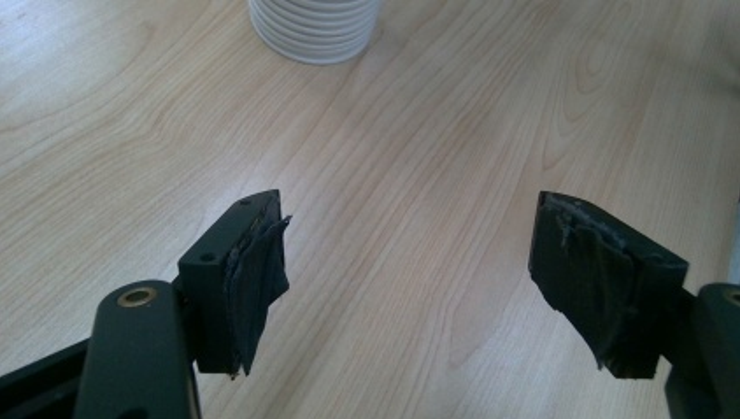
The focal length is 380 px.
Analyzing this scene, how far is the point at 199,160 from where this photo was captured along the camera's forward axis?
0.589 ft

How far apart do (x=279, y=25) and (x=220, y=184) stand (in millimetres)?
90

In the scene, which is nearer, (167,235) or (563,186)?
(167,235)

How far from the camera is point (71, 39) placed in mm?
188

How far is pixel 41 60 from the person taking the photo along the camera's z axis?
181mm

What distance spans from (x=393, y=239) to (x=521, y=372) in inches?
3.37

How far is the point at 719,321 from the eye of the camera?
0.197ft

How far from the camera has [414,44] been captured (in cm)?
23.9

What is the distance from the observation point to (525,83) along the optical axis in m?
0.248

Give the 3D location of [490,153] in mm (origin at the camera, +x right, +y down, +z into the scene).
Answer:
(69, -32, 220)

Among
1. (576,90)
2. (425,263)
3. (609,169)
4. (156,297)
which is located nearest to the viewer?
(156,297)

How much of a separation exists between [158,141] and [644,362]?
19.6cm

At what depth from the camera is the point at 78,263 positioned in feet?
0.498

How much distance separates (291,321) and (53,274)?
95 mm

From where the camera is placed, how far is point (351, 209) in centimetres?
18.7

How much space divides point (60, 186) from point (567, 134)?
0.271 metres

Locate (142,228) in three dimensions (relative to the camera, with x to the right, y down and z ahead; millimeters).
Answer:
(-97, 8, 162)

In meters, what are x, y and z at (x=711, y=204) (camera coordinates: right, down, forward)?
(0.221, -0.003, 0.245)

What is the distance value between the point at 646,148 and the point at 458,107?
13.4cm

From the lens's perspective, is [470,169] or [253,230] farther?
[470,169]

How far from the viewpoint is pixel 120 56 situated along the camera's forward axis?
0.626 ft

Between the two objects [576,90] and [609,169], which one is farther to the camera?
[576,90]

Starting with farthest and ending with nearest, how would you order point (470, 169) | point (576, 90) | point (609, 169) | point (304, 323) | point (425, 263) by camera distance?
point (576, 90), point (609, 169), point (470, 169), point (425, 263), point (304, 323)
